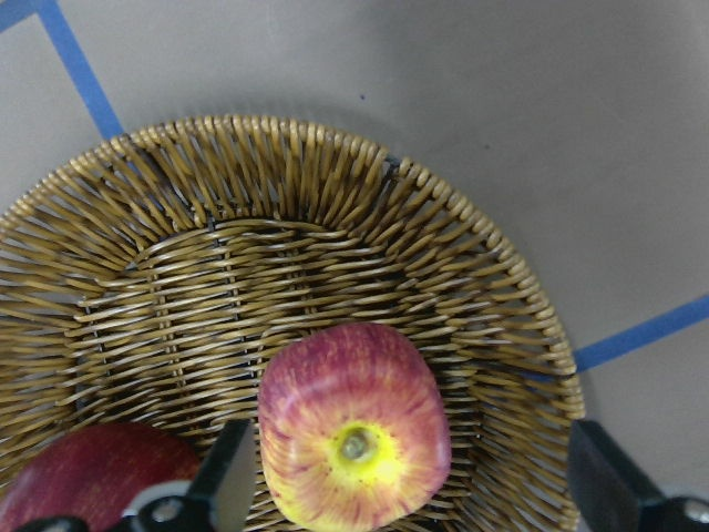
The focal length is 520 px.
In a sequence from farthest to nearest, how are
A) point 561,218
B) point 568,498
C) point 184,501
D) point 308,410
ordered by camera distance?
point 561,218 > point 568,498 > point 308,410 > point 184,501

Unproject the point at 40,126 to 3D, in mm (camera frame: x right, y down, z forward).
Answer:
(-145, -62, 230)

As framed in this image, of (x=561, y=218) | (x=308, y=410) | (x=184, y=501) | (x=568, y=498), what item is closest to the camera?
(x=184, y=501)

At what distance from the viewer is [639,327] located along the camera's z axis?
0.234 metres

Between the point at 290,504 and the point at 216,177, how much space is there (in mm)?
125

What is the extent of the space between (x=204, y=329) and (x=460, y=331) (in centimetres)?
11.3

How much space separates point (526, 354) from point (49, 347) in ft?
0.670

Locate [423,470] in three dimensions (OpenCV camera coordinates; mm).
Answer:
(21, 72, 181)

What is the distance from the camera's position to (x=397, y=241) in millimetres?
217

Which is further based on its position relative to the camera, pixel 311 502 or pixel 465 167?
pixel 465 167

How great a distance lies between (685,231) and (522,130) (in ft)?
0.277

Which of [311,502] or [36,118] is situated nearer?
[311,502]

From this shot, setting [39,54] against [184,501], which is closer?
[184,501]

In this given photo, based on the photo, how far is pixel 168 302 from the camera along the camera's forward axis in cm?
23.0

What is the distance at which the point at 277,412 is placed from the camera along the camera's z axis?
0.182 metres

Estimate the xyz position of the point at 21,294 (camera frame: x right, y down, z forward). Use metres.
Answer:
(-0.142, 0.012, 0.214)

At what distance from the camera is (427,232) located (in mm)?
207

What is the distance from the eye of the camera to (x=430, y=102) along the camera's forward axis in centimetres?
21.9

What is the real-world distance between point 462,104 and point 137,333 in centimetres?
17.4

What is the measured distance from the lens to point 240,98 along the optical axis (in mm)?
223

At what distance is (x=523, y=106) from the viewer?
218 millimetres

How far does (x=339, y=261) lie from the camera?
0.225 m

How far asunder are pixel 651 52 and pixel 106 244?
239 mm
